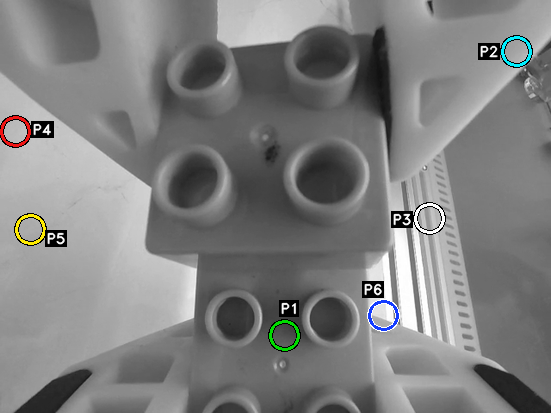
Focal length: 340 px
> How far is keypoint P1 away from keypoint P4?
21.9 cm
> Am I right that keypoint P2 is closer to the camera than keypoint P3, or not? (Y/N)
Y
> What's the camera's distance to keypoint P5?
18.2 cm
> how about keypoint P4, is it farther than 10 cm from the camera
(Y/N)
Y
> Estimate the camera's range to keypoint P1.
5.4 cm
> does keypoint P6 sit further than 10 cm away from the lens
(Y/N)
Y
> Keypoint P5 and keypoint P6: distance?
26.2 cm
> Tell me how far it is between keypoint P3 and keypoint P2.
36.7 cm
